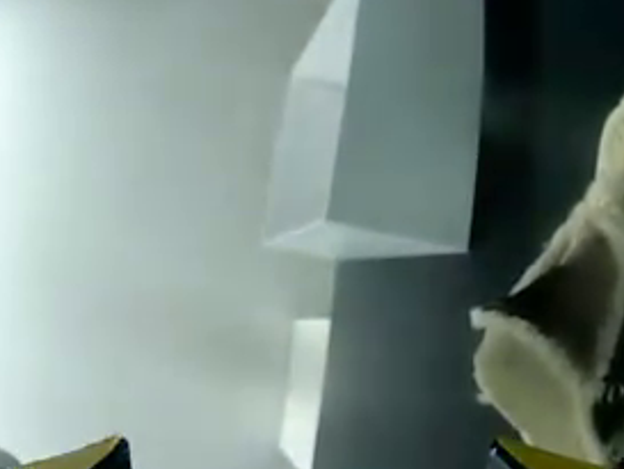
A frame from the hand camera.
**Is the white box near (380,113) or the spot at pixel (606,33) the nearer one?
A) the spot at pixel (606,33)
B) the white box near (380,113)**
A

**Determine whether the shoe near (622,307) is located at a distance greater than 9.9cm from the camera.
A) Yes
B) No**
A

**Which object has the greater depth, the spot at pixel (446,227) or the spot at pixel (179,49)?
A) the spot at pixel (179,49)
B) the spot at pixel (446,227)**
A

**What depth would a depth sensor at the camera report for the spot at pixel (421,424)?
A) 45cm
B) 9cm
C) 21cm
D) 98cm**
A

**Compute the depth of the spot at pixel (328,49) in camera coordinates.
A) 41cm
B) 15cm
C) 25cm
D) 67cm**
D

